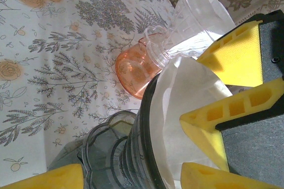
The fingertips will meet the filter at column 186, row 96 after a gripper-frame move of 1.6 inches to the right, 0.5 inches up and 2.3 inches forward.
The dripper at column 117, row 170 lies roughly 2.5 inches from the fingertips.
